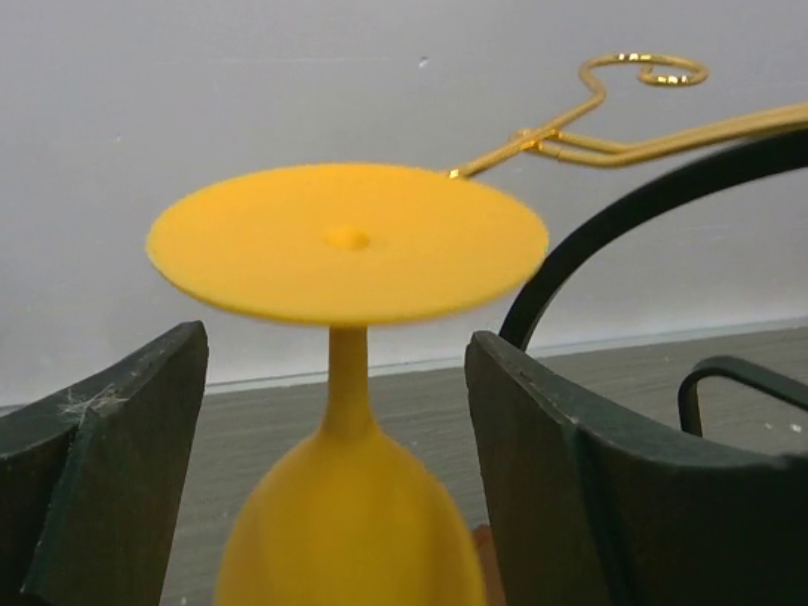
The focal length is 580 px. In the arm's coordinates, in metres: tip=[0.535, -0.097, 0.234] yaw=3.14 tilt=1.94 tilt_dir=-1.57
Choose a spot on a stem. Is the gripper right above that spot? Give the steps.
Stem: pixel (349, 417)
Going straight down, the gripper lands at: (335, 338)
Offset right in the picture ~ 0.003 m
Offset up in the picture ~ -0.027 m
Picture right, in the arm's axes = (cos(yaw), sin(yaw)) = (cos(3.14), sin(3.14)) = (-1.000, 0.002)
Picture up, in the arm's axes = (-sin(yaw), cos(yaw)) = (-0.002, -1.000)
Move = offset right * picture right + offset up * picture up = 0.003 * (-1.000, 0.002) + (-0.027) * (-0.002, -1.000) = (-0.003, 0.027) m
Goal = tip + move = (0.535, -0.097) + (-0.003, 0.027) = (0.532, -0.070) m
Length of the move = sqrt((-0.003)**2 + 0.027**2) = 0.027 m
Lined up (within 0.02 m)? 0.027 >= 0.02, so no
